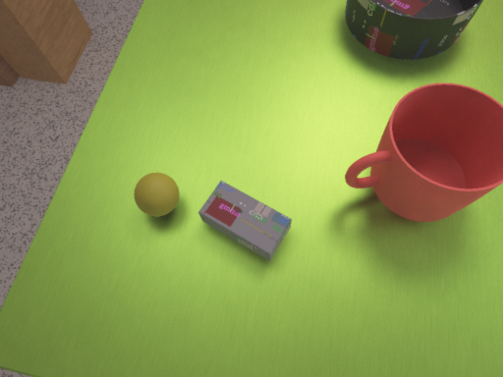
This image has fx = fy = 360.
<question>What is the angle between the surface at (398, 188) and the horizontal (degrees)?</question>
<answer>87°</answer>
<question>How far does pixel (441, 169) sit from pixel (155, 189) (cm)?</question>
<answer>26.6 centimetres</answer>
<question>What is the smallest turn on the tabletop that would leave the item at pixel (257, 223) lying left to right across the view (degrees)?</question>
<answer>32°</answer>
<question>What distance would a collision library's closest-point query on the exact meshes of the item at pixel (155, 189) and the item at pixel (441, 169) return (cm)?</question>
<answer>14.7 centimetres</answer>
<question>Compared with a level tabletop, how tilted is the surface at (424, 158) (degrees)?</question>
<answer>0°</answer>
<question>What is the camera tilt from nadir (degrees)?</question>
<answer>25°</answer>
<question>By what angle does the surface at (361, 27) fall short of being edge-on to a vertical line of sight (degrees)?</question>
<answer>4°</answer>
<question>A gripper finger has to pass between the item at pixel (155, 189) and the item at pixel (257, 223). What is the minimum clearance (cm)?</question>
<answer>2.4 centimetres</answer>
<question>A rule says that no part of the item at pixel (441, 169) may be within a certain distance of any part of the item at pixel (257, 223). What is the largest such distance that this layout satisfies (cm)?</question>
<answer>5.6 centimetres</answer>
